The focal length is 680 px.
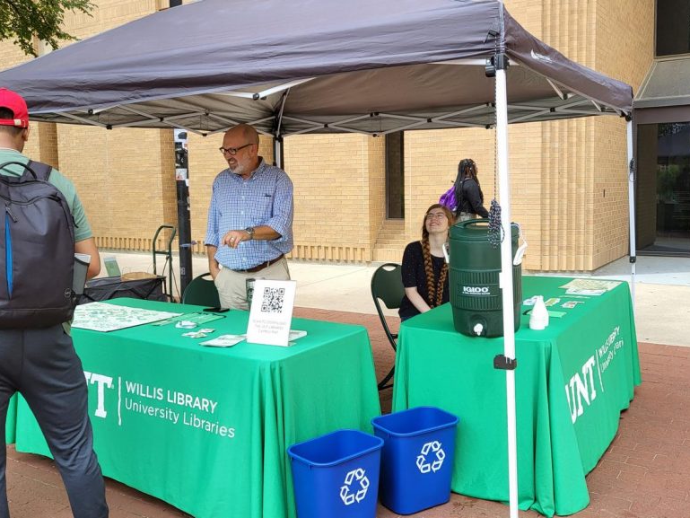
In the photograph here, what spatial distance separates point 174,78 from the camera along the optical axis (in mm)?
3193

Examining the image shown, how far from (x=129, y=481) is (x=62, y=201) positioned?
1670 mm

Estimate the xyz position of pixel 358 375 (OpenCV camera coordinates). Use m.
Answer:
(0.07, 0.57, 3.31)

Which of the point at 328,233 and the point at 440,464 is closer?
the point at 440,464

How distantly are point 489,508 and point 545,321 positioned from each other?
93 centimetres

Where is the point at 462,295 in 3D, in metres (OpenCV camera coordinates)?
(0.55, 0.17, 3.19)

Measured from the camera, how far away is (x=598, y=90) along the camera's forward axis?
419 centimetres

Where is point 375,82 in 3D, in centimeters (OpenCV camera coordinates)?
(23, -134, 516)

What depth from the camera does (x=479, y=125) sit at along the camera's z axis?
6462 millimetres

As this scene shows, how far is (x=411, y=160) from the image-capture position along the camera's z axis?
1072 cm

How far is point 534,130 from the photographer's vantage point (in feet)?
31.4

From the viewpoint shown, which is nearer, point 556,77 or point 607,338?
point 556,77

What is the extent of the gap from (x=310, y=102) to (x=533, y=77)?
2.06 metres

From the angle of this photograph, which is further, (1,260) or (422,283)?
(422,283)

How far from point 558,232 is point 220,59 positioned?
7.60 meters

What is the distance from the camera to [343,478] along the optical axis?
9.08 ft

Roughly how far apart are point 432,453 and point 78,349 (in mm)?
1894

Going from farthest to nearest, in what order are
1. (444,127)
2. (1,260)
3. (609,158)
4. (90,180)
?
(90,180)
(609,158)
(444,127)
(1,260)

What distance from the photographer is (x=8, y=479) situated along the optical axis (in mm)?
3697

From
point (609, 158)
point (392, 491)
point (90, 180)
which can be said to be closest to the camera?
point (392, 491)

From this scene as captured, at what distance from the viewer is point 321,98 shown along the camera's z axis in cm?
581

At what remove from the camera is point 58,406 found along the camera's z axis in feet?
8.21

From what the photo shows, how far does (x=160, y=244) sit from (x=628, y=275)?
9358 mm
